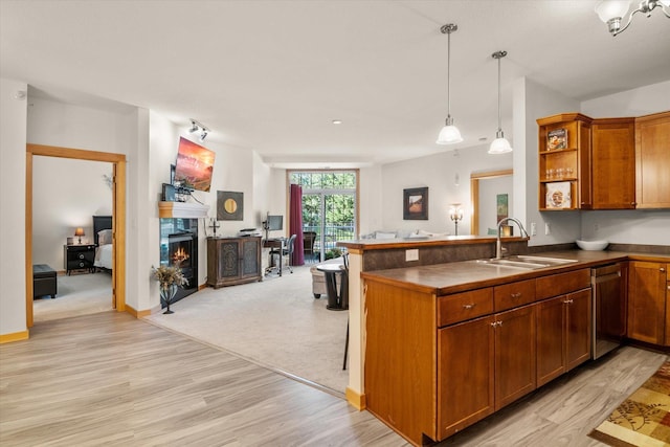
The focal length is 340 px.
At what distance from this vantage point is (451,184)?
23.5 ft

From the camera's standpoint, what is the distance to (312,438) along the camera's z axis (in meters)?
1.91

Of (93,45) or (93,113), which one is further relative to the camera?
(93,113)

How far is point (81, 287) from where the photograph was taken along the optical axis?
20.1ft

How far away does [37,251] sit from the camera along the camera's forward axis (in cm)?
723

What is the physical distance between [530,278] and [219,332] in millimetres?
3134

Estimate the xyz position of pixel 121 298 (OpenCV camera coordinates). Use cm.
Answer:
(-294, 104, 466)

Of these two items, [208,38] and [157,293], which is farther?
[157,293]

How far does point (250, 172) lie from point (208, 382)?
16.4 feet

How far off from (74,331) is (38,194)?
5.23 metres

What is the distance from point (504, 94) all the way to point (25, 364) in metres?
5.43

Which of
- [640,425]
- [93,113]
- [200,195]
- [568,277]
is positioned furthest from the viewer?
[200,195]

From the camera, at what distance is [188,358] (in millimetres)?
3055

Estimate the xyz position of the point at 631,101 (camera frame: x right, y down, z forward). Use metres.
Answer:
(3.20, -1.32, 3.64)

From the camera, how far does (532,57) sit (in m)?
2.96

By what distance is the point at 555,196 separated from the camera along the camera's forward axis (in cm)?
347

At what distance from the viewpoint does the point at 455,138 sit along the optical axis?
265cm

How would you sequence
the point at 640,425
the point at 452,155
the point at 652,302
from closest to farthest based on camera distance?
the point at 640,425
the point at 652,302
the point at 452,155

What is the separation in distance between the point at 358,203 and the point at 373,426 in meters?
7.26

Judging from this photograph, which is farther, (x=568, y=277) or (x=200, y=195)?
(x=200, y=195)

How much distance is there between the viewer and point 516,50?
9.34ft

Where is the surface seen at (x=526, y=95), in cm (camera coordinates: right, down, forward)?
(193, -129, 341)

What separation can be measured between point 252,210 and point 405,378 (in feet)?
18.9
